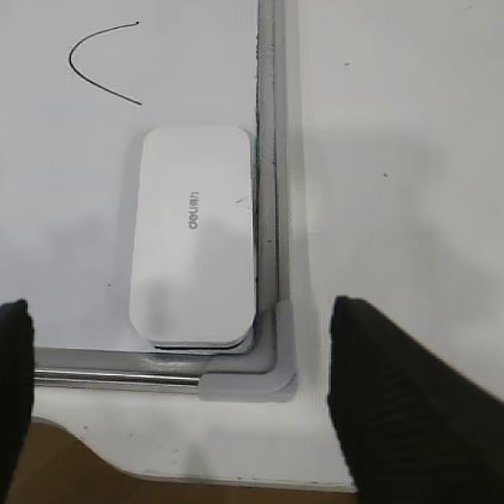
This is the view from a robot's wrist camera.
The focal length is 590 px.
Quick check: width of the white eraser?

Approx. 5.8 centimetres.

